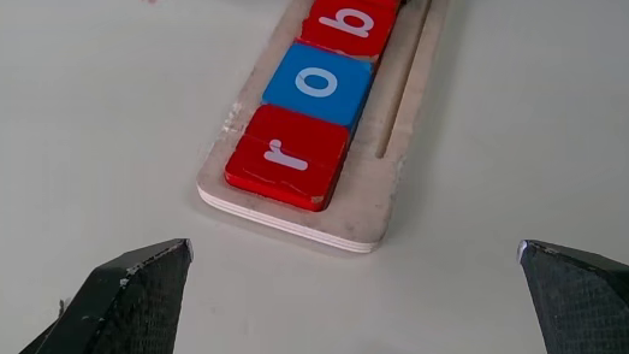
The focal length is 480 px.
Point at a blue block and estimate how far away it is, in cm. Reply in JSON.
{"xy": [318, 83], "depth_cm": 15.6}
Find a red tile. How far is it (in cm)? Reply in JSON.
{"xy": [285, 159], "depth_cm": 14.1}
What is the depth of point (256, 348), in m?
0.121
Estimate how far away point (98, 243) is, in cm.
13.0
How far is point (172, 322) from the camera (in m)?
0.089
